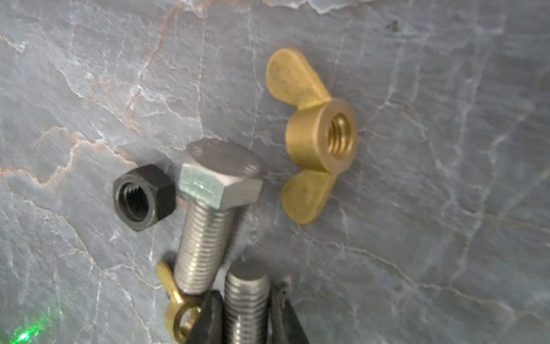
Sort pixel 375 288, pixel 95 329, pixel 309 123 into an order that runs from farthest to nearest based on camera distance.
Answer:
pixel 95 329 > pixel 375 288 > pixel 309 123

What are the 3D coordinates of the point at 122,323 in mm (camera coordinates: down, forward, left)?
(70, 126, 75)

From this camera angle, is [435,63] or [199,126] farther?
[199,126]

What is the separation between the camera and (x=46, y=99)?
0.361 feet

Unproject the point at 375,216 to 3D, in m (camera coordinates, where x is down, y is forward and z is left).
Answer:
(0.013, 0.086, -0.030)

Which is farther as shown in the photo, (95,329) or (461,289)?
(95,329)

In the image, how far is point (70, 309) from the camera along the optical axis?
0.135m

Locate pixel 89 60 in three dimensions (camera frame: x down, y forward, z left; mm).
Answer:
(-44, 100, 77)

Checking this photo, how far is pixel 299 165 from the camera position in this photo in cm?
7.5

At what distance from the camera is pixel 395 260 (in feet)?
0.286

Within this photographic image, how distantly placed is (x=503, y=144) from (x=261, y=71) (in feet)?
0.222

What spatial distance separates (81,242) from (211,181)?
0.100m

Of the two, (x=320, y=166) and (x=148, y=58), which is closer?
(x=320, y=166)

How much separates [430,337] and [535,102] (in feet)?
0.224

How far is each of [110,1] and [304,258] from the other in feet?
0.379

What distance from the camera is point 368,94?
7.9 cm

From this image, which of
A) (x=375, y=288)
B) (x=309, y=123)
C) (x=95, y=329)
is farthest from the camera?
(x=95, y=329)

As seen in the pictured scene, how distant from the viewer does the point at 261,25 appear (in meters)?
0.081

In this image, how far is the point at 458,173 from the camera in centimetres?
7.8

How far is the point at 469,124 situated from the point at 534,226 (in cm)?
2.9

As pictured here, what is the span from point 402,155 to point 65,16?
138mm

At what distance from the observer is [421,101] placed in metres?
0.076

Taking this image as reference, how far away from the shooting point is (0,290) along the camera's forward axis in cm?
15.0
